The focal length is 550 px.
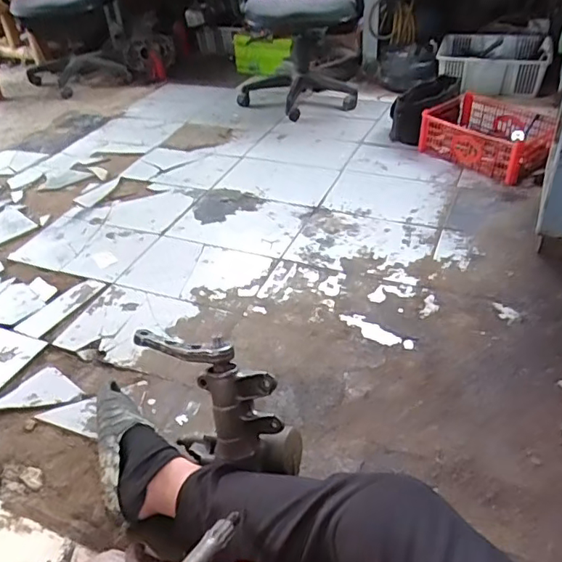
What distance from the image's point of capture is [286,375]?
1.15m

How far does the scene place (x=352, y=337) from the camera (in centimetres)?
124.1

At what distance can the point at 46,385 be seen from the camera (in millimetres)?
1179

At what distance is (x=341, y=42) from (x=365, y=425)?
143.4 cm

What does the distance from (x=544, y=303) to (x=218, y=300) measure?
761mm

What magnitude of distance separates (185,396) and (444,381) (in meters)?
0.53

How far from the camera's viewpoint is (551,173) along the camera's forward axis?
40.82 inches

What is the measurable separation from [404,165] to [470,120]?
230mm

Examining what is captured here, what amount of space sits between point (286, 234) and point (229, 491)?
0.88 meters

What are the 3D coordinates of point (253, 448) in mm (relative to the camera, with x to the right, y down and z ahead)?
(-44, 273, 889)

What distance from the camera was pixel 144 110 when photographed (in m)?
2.12

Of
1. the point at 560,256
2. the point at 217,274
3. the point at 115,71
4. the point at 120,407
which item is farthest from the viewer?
the point at 115,71

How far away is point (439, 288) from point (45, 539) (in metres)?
0.97

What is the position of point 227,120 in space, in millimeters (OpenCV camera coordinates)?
(-199, -601, 2040)

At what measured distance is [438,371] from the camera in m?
1.13

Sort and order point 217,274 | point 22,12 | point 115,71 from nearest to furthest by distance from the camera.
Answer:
1. point 217,274
2. point 22,12
3. point 115,71

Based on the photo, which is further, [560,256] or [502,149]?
[502,149]

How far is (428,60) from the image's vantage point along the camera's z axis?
1605mm

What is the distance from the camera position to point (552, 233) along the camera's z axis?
1092mm

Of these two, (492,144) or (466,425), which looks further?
(492,144)

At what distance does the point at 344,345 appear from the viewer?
1227 millimetres

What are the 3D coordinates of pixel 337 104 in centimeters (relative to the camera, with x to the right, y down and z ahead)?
(20.7, -64.2, 198.3)

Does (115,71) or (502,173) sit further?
(115,71)
